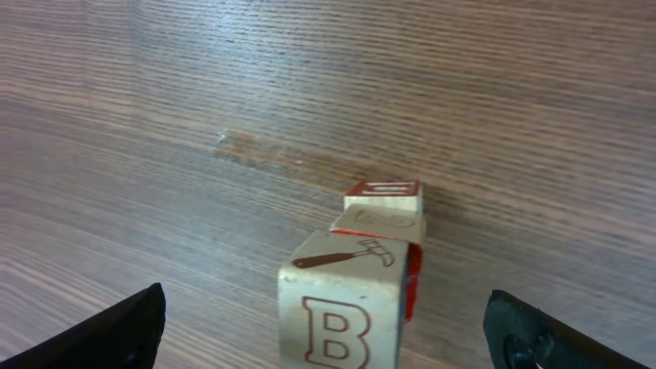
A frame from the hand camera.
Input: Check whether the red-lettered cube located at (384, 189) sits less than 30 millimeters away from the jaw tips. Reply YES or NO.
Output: NO.
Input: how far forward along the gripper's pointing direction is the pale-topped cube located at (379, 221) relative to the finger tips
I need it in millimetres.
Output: 28
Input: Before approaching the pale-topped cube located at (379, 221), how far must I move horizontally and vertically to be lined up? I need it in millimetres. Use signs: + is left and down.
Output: [-19, -11]
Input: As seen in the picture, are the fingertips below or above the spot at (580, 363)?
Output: Above.
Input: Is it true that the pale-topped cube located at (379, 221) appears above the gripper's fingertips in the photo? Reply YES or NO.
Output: YES.
